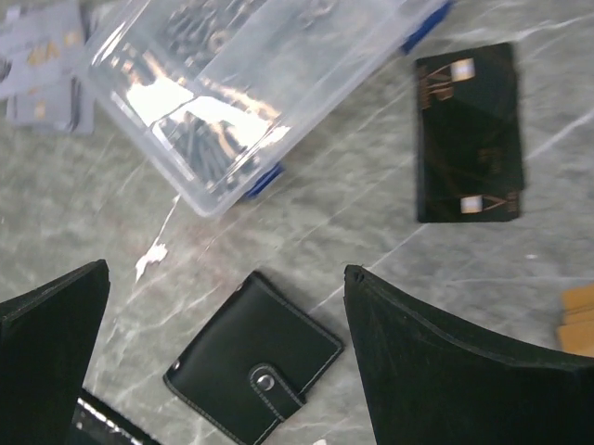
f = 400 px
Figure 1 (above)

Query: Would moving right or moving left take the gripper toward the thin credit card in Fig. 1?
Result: left
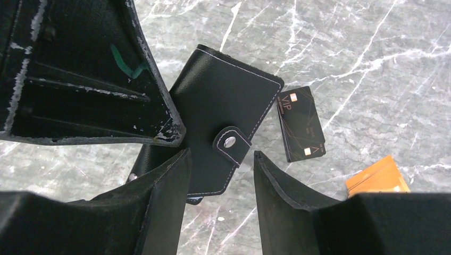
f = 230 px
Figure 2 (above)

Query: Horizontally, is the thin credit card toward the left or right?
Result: right
